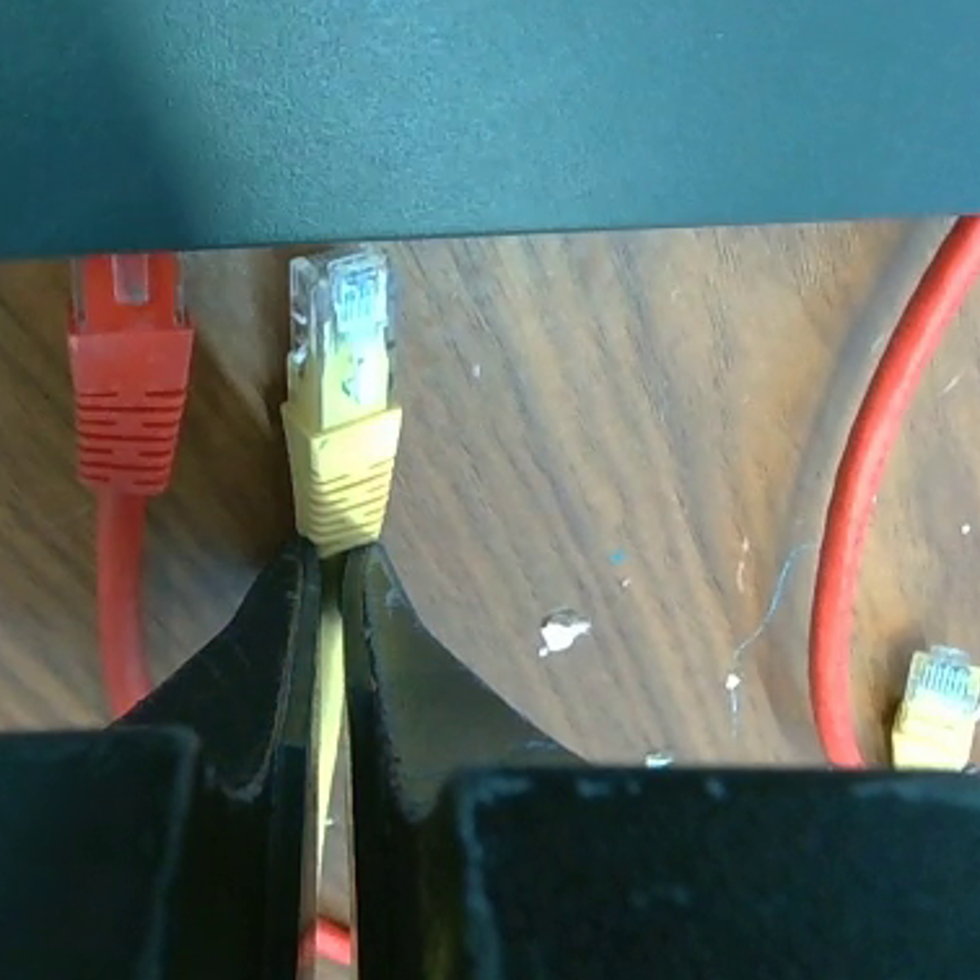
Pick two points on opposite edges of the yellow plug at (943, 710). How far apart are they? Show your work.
True size ≈ 1.4 cm
Edges: (900, 703), (974, 716)
Apparent size = √((974 - 900)² + (716 - 703)²) = 75 px
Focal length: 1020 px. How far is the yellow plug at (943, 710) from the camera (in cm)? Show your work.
Distance from the camera = focal length × true size / apparent size = 1020 × 1.4 / 75 = 19.0 cm
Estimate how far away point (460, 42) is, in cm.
9.0
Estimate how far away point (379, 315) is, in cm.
12.0
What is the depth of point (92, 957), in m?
0.030
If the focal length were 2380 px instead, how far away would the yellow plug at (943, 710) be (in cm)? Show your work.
Distance from the camera = focal length × true size / apparent size = 2380 × 1.4 / 75 = 44.4 cm
